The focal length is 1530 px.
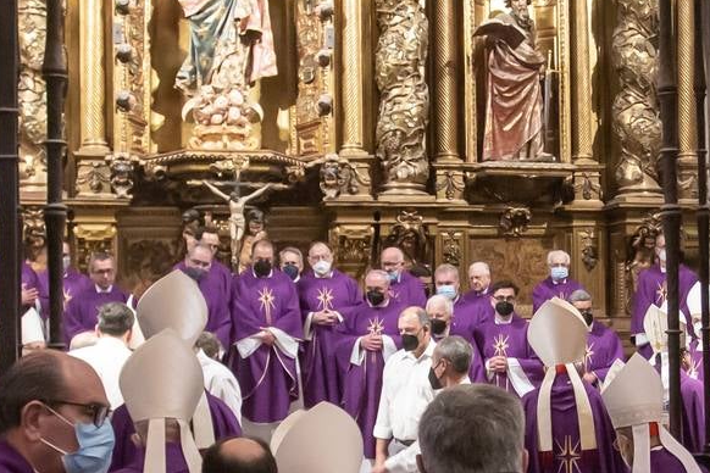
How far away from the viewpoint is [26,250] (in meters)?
13.5

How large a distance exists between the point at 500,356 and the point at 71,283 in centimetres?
362

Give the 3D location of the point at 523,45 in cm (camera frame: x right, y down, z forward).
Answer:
(172, -193, 1561)

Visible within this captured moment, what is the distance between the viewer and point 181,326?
6543 millimetres

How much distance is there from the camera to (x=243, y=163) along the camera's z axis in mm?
15056

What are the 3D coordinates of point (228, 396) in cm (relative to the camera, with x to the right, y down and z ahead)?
(-84, 108, 1033)

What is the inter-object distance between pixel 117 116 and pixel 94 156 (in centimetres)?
51

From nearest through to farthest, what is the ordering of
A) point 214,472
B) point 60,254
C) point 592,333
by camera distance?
point 214,472, point 60,254, point 592,333

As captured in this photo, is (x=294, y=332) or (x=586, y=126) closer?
(x=294, y=332)

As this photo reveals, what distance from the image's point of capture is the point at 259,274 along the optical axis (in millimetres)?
13013

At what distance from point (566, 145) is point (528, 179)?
1.77ft

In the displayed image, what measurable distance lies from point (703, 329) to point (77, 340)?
5.25 metres

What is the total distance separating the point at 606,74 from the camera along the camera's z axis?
52.2ft

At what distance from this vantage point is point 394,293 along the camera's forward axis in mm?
13568

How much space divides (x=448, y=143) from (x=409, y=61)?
0.91 meters

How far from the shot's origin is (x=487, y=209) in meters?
15.6

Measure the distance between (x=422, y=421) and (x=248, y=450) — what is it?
480mm

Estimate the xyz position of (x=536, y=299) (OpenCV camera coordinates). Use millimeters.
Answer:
(1765, 608, 14861)

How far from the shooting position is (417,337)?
11.5 metres

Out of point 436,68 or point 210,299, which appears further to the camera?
point 436,68

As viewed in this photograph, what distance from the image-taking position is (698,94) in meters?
5.77

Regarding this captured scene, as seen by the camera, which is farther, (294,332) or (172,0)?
(172,0)

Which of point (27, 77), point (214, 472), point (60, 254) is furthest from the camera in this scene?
point (27, 77)
